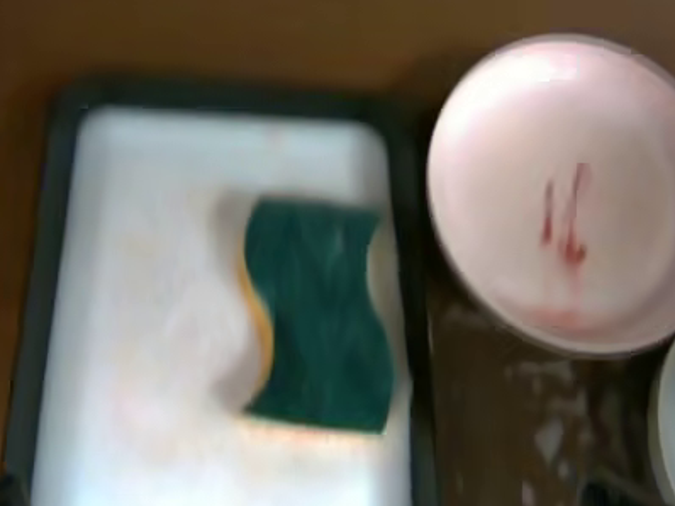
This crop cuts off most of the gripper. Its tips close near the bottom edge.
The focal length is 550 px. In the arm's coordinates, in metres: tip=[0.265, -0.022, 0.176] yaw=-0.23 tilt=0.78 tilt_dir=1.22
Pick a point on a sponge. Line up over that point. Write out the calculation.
Sponge: at (329, 371)
Spot straight below the gripper: (255, 493)
Error right in the picture ≈ 0.031 m
Error up in the picture ≈ 0.056 m
Picture right, in the arm's axes = (cos(yaw), sin(yaw)) = (cos(-0.23), sin(-0.23)) = (0.974, -0.228)
Picture up, in the arm's axes = (-sin(yaw), cos(yaw)) = (0.228, 0.974)
Move = error right × picture right + error up × picture up = 0.031 × (0.974, -0.228) + 0.056 × (0.228, 0.974) = (0.043, 0.047) m
New position = tip + move = (0.265, -0.022) + (0.043, 0.047) = (0.308, 0.025) m
Distance to move = √(0.043² + 0.047²) = 0.064 m
Lined up before moving (within 0.02 m)? 0.064 ≥ 0.02, so no
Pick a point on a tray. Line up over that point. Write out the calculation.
Tray: at (148, 99)
Spot straight below the gripper: (255, 493)
Error right in the picture ≈ -0.071 m
Error up in the picture ≈ 0.210 m
Picture right, in the arm's axes = (cos(yaw), sin(yaw)) = (cos(-0.23), sin(-0.23)) = (0.974, -0.228)
Picture up, in the arm's axes = (-sin(yaw), cos(yaw)) = (0.228, 0.974)
Move = error right × picture right + error up × picture up = -0.071 × (0.974, -0.228) + 0.210 × (0.228, 0.974) = (-0.021, 0.221) m
New position = tip + move = (0.265, -0.022) + (-0.021, 0.221) = (0.244, 0.199) m
Distance to move = √((-0.021)² + 0.221²) = 0.222 m
Lined up before moving (within 0.02 m)? 0.222 ≥ 0.02, so no
